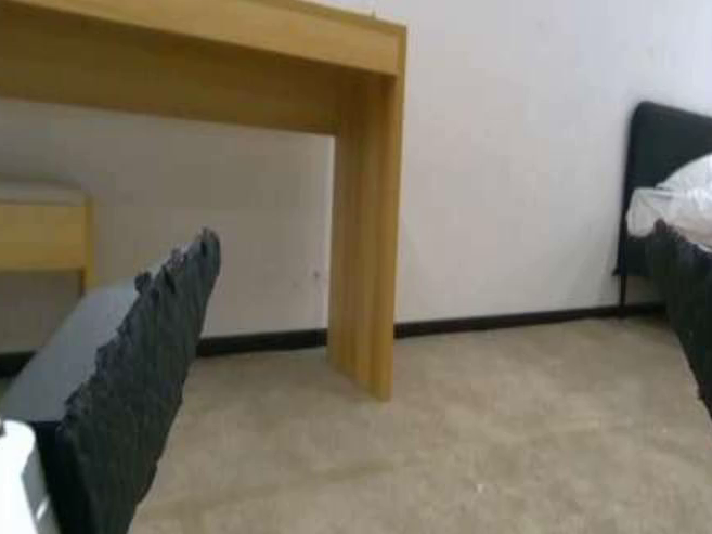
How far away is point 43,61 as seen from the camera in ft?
4.46

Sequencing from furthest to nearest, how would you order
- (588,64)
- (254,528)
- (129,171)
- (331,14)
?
(588,64) > (129,171) > (331,14) > (254,528)

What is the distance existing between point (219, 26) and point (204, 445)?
70.6 cm

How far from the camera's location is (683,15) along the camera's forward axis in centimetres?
249.6

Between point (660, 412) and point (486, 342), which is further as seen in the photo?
point (486, 342)

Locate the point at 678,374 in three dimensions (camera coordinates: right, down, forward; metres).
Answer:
(1.148, 0.287, 1.801)

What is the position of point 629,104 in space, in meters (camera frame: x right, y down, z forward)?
(1.295, -0.578, 2.402)

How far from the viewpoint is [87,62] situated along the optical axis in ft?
4.58

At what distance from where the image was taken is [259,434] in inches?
49.48

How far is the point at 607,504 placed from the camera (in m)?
1.05

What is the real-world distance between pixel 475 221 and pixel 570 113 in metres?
0.61

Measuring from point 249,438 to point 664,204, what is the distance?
2.05m

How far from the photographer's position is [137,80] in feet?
4.77

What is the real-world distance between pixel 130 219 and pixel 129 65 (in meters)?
0.34

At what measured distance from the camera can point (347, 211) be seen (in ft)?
5.39

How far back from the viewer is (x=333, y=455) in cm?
118.0

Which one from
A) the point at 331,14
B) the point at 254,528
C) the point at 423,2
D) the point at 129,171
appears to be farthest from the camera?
the point at 423,2

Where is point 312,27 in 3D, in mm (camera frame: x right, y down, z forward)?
(-105, -445, 1310)

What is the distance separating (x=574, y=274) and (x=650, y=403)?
2.874 ft

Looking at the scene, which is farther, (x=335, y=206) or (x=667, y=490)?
(x=335, y=206)

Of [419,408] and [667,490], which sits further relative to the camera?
[419,408]

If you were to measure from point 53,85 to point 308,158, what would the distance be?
28.95 inches

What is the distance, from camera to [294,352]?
1.77 m
